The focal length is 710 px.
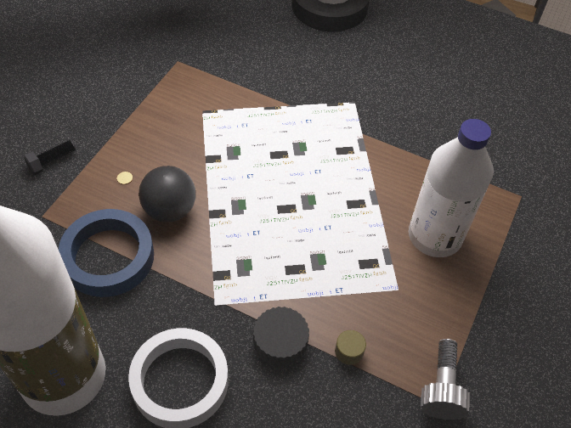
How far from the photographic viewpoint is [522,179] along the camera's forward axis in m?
0.912

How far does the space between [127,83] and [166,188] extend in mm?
252

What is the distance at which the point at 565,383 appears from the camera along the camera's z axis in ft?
2.470

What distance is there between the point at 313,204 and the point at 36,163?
13.63 inches

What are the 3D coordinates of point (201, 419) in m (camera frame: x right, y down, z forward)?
(-0.084, 0.205, 0.705)

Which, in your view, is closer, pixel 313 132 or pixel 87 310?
pixel 87 310

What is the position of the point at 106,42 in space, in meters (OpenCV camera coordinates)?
(-0.261, -0.251, 1.030)

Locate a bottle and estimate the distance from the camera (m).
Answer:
(452, 191), 0.735 m

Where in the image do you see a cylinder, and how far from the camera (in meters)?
(350, 347), 0.742 meters

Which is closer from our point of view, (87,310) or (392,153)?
(87,310)

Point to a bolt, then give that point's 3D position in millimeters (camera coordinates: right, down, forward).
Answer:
[48,156], at (-297, -72, 882)

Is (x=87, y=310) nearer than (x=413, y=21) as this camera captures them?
Yes

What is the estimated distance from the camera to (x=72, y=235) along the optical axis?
0.806 m

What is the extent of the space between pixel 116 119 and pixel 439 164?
44.5 cm

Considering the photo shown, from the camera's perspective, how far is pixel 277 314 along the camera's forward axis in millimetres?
760

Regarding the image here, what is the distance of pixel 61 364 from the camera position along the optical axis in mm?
632

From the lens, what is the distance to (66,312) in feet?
1.949

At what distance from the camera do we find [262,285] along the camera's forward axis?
805 millimetres

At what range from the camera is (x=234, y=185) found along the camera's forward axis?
886 mm

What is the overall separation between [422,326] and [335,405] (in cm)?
13.6
